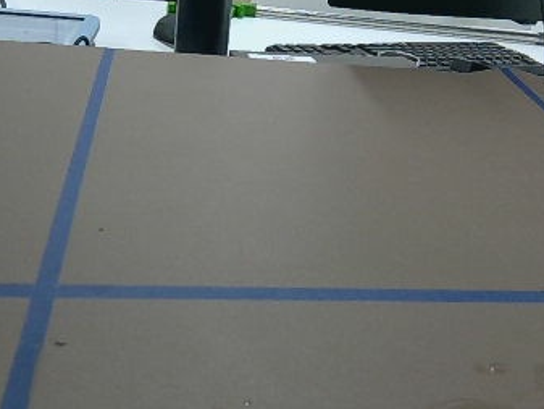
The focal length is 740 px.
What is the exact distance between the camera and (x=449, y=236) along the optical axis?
436 millimetres

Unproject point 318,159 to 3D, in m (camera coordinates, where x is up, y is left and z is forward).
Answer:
(0.032, -0.033, 0.516)

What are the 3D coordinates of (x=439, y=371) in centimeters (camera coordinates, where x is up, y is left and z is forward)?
(-7.1, -7.2, 32.7)

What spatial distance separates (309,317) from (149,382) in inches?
3.30

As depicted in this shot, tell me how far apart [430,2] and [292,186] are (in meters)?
0.470

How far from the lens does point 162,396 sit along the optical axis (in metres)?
0.296

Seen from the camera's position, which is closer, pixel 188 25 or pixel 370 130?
pixel 370 130

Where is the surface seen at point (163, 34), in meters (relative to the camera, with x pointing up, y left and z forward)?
(0.255, 0.163, 1.106)

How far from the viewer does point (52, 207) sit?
0.416 meters

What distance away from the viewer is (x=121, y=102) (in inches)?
22.57

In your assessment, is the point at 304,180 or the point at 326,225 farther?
the point at 304,180

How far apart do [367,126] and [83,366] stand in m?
0.341

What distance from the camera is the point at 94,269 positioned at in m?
0.368

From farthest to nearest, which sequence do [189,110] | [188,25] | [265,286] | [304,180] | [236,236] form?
1. [188,25]
2. [189,110]
3. [304,180]
4. [236,236]
5. [265,286]

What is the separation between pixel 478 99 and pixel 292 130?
0.217 meters

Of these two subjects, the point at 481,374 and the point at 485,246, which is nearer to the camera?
the point at 481,374

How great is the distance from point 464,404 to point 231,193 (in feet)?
0.653

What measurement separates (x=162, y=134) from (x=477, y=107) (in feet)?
0.969

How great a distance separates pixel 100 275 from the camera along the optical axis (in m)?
0.363

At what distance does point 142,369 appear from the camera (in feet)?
1.012

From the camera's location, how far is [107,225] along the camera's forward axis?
0.405m

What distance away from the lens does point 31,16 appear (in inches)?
40.48

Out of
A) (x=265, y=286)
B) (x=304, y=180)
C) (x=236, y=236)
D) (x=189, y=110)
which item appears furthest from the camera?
(x=189, y=110)
